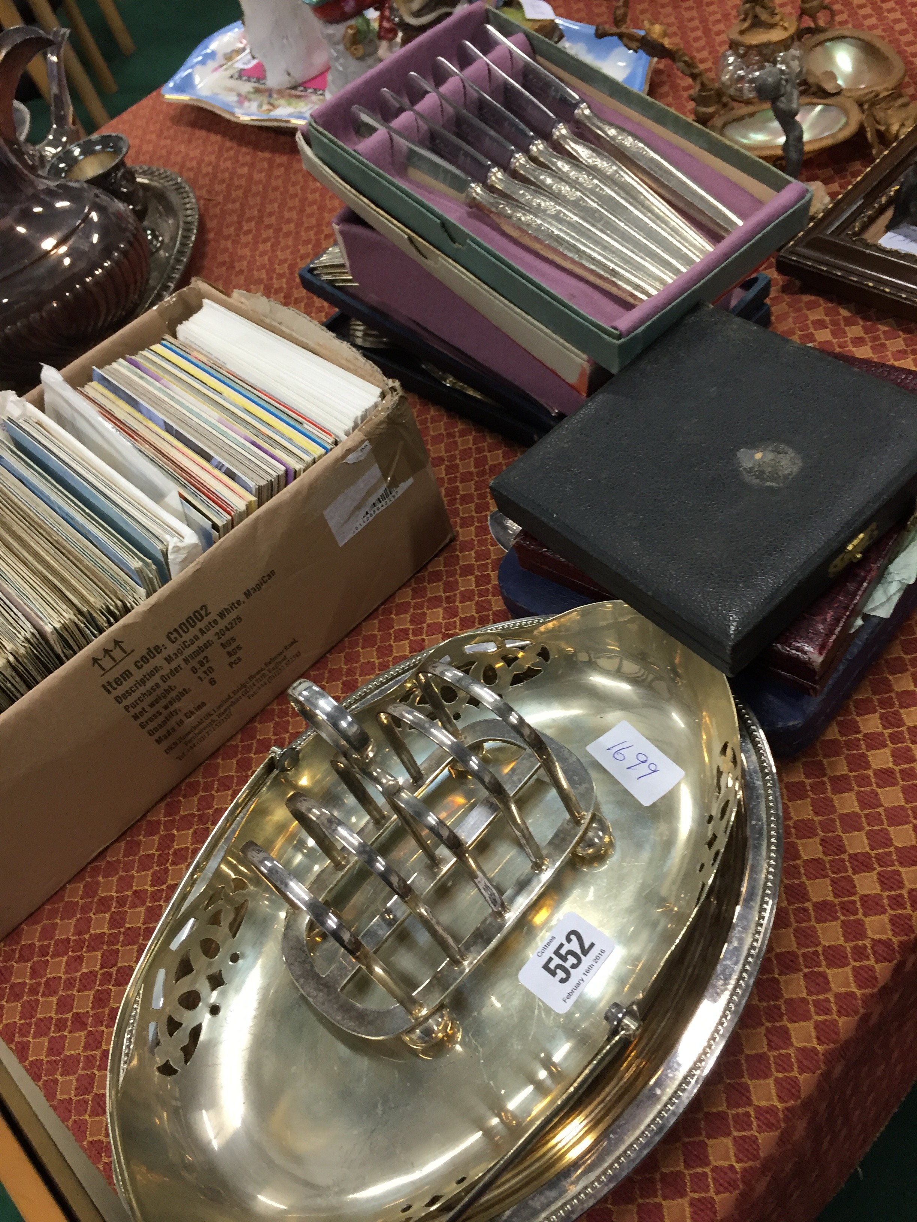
(1) How far is the silver plated oval tray near column 166, row 230 from the red leather case near column 829, row 621 in cm?
Solution: 59 cm
(2) Figure out whether the red leather case near column 829, row 621 or the floral decorated plate near column 241, row 84 is nearer the camera.
Solution: the red leather case
(3) From the camera's point of view, is the knife with silver handle near column 503, row 212 or the silver plated oval tray near column 166, row 230 farther away?
Solution: the silver plated oval tray
